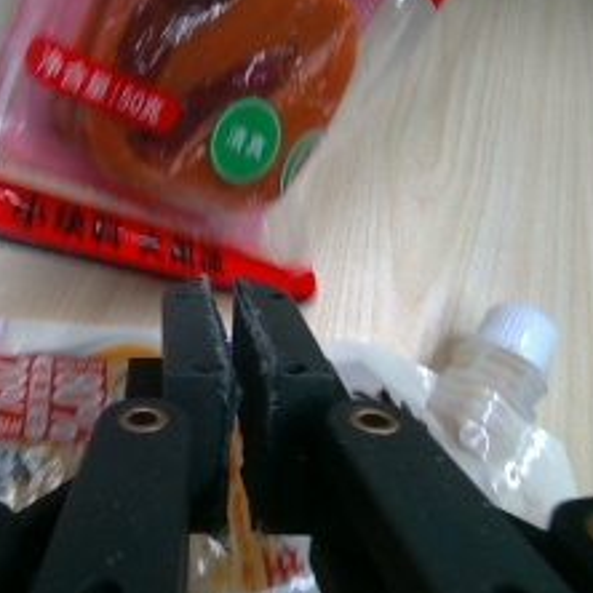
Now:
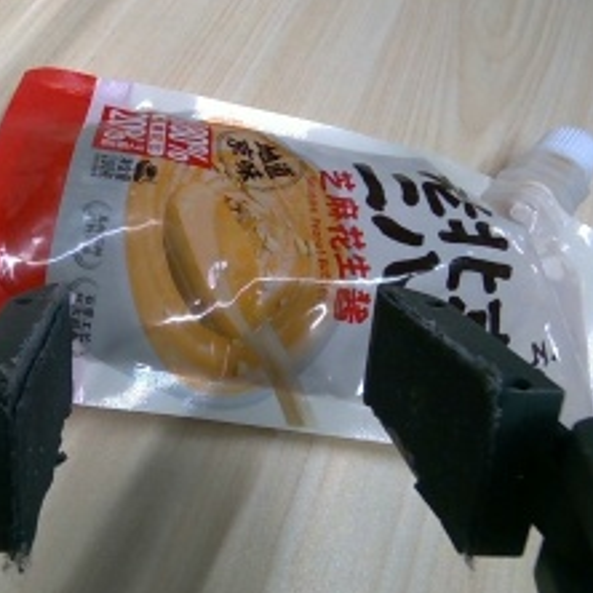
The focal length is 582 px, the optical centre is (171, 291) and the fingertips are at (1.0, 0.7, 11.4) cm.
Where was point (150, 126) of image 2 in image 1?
[31, 383]
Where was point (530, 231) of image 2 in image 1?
[483, 460]
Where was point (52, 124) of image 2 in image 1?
out of view
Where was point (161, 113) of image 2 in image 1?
[45, 354]
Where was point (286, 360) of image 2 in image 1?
out of view
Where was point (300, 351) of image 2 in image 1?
out of view
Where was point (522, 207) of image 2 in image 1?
[472, 426]
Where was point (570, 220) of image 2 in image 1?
[528, 429]
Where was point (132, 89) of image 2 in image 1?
[7, 325]
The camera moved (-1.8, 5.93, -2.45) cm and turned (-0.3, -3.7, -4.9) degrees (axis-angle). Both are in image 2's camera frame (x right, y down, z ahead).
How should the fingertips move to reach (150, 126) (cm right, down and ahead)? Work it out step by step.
In image 1: (31, 383)
Lens distortion: small
Corrected for the turn = (31, 383) rotated by (0.3, 3.7, 4.9) degrees = (63, 368)
Disparity in y = 368 − 126 = 242 px
Pixels from centre = 368 − 291 = 77 px
Depth = (focal length × move down − pixels from centre × move ahead) / disparity = (582 × 5.93 − 77 × (-2.45)) / 242 = (3451.26 − (-188.65)) / 242 = 3639.91 / 242 = 15.0 cm
Right of the camera = (x − centre x) × depth / focal length = (150 − 171) × 15.0 / 582 = -0.5 cm
Down from the camera = (y − centre y) × depth / focal length = (126 − 291) × 15.0 / 582 = -4.3 cm
Offset = (right, down, depth) − fingertips = (-0.5, -4.3, 15.0) − (1.0, 0.7, 11.4) = (-1.5, -5.0, 3.6) cm
Between the fingers? no
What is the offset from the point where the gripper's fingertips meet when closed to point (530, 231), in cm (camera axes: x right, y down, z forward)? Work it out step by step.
In image 1: (483, 460)
Lens distortion: small
Corrected for the turn = (483, 460) rotated by (0.3, 3.7, 4.9) degrees = (516, 491)
Disparity in y = 491 − 231 = 260 px
Pixels from centre = 491 − 291 = 200 px
Depth = (focal length × move down − pixels from centre × move ahead) / disparity = (582 × 5.93 − 200 × (-2.45)) / 260 = (3451.26 − (-490)) / 260 = 3941.26 / 260 = 15.2 cm
Right of the camera = (x − centre x) × depth / focal length = (530 − 171) × 15.2 / 582 = 9.4 cm
Down from the camera = (y − centre y) × depth / focal length = (231 − 291) × 15.2 / 582 = -1.6 cm
Offset = (right, down, depth) − fingertips = (9.4, -1.6, 15.2) − (1.0, 0.7, 11.4) = (8.4, -2.3, 3.8) cm
Between the fingers? no
